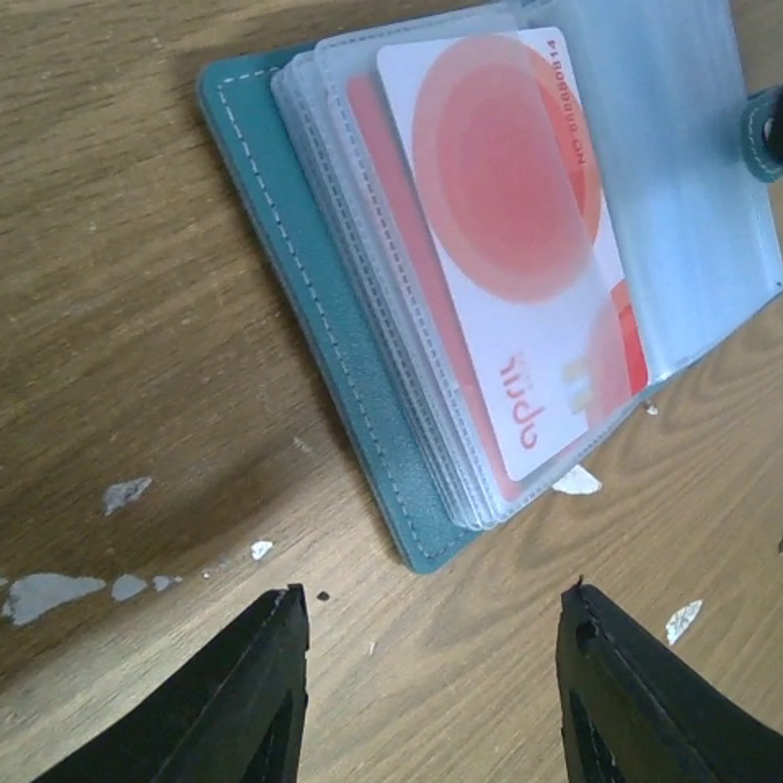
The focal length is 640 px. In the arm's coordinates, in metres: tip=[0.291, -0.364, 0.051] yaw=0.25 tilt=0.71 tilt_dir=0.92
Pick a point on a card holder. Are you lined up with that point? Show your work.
Card holder: at (506, 204)
Where the gripper would land if it went straight down: (322, 566)
Gap right in the picture: about 0.032 m
Gap up in the picture: about 0.071 m
Picture right, in the arm's axes = (cos(yaw), sin(yaw)) = (cos(0.25), sin(0.25)) = (0.969, 0.247)
Picture up, in the arm's axes = (-sin(yaw), cos(yaw)) = (-0.247, 0.969)
Move = gap right * picture right + gap up * picture up = 0.032 * (0.969, 0.247) + 0.071 * (-0.247, 0.969) = (0.013, 0.077) m
New position = tip + move = (0.291, -0.364) + (0.013, 0.077) = (0.304, -0.287) m
Length of the move = sqrt(0.013^2 + 0.077^2) = 0.078 m
Lined up (within 0.02 m)? 0.078 >= 0.02, so no
